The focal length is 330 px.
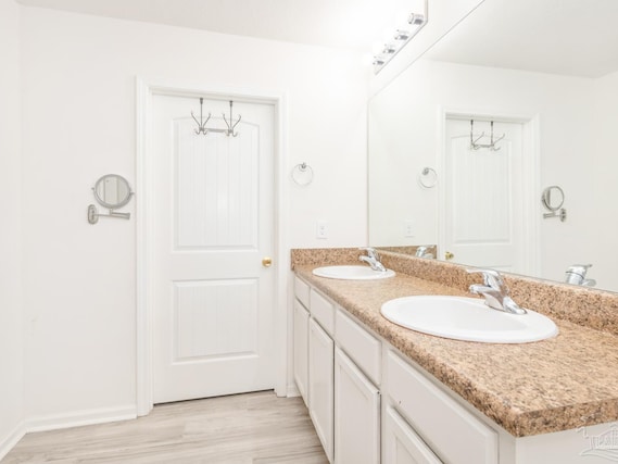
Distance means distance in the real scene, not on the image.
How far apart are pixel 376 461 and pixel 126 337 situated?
1605 mm

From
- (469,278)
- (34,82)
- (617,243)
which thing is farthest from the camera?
(34,82)

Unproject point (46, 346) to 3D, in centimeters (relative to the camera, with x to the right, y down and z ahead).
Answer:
(-146, 63, 185)

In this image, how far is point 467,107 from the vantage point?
4.67 ft

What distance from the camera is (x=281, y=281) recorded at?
7.05 ft

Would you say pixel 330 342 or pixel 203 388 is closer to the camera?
pixel 330 342

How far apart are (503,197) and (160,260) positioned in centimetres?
188

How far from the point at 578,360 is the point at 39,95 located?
2535 millimetres

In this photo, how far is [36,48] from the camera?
1810 mm

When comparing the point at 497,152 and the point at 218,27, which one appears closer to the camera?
the point at 497,152

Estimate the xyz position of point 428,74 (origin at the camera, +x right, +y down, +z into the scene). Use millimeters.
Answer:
(607, -800, 1676)

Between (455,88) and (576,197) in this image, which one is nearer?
(576,197)

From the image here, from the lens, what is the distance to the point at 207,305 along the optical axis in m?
2.13

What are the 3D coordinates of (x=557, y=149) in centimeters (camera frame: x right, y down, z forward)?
(80, -27, 106)

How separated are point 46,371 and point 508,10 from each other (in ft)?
9.15

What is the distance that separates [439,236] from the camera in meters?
1.61

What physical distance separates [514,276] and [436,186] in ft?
2.01

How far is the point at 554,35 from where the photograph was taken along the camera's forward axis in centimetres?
106

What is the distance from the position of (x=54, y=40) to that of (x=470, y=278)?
2458 mm

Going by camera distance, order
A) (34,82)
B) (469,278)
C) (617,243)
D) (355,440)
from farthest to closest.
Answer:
(34,82)
(469,278)
(355,440)
(617,243)

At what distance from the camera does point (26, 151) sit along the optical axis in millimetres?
1804

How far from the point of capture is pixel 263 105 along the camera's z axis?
2.21 m

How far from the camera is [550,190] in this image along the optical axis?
1.09 m
